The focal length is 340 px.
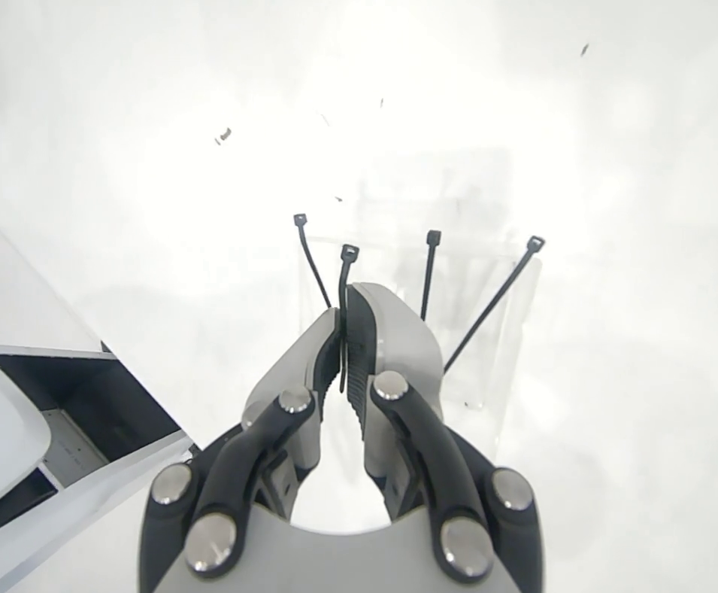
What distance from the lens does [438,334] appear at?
176 mm

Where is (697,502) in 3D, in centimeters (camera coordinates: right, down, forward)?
(15.3, 9.4, 15.8)

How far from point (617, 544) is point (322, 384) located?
0.189 meters

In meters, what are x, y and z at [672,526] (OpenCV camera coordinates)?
(0.148, 0.109, 0.163)

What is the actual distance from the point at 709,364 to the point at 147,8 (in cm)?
31.8

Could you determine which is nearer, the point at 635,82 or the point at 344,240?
the point at 635,82

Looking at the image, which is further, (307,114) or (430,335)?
(307,114)

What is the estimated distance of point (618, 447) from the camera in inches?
6.39

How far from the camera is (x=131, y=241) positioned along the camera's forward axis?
229 millimetres

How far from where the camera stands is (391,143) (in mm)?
160

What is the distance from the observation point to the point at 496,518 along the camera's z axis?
6.4 centimetres

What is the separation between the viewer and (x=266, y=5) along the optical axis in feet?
0.530

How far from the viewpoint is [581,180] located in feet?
0.464

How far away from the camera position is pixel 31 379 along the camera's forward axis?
451 millimetres

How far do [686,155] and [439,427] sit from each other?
139mm

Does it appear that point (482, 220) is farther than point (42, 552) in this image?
No

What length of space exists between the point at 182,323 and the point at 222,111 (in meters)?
0.141
